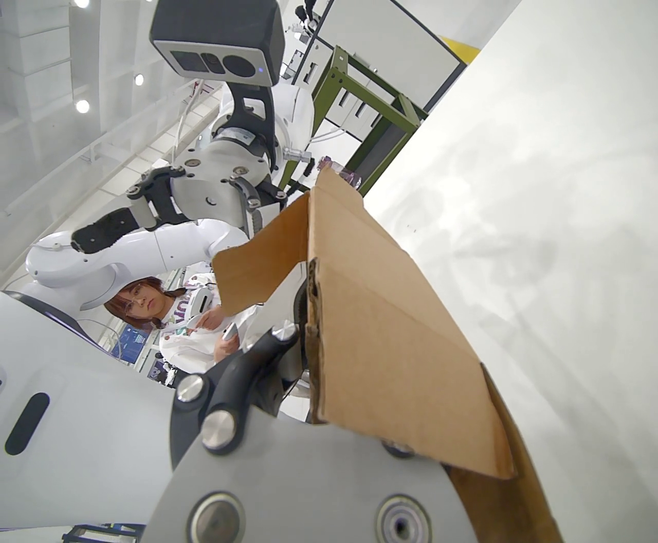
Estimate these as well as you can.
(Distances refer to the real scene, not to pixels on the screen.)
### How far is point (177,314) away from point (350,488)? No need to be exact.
1.12 meters

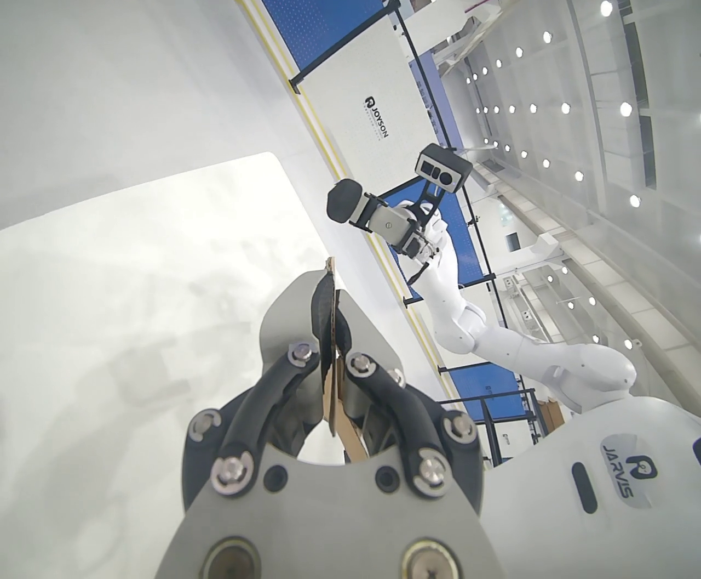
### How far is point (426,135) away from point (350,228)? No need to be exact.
1.17 meters

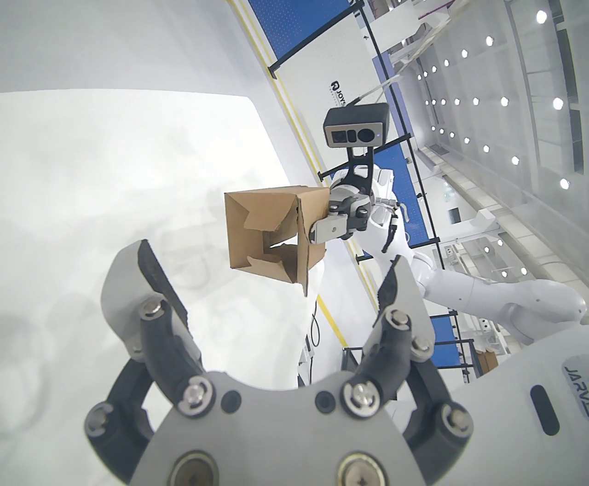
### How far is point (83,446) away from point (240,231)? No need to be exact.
0.24 meters

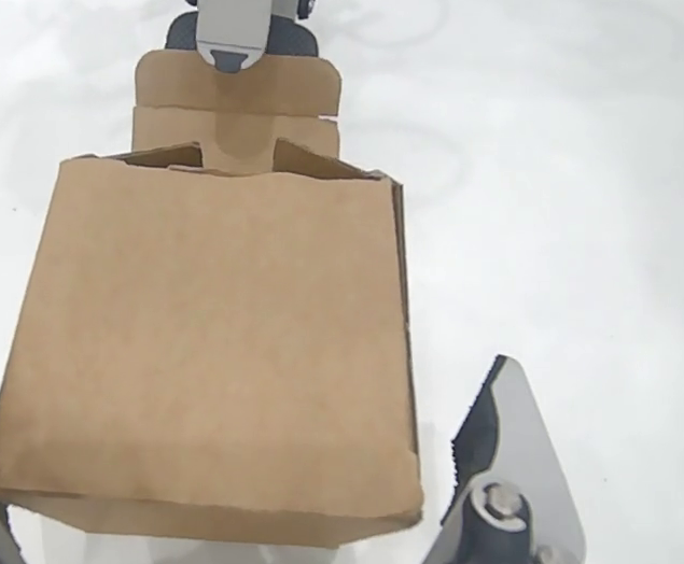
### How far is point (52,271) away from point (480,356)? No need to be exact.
0.16 meters

